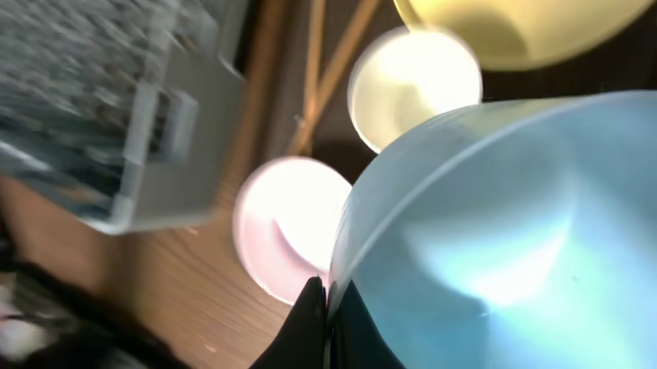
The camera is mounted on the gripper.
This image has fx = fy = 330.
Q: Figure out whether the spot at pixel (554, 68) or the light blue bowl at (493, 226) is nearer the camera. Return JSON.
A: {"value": "light blue bowl at (493, 226)"}
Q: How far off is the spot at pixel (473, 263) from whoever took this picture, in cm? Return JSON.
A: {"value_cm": 14.5}
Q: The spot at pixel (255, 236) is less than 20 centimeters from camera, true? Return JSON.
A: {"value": false}
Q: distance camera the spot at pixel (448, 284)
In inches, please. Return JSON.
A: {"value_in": 5.8}
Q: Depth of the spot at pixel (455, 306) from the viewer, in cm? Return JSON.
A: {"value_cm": 14.7}
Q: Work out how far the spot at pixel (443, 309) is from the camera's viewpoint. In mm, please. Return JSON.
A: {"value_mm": 146}
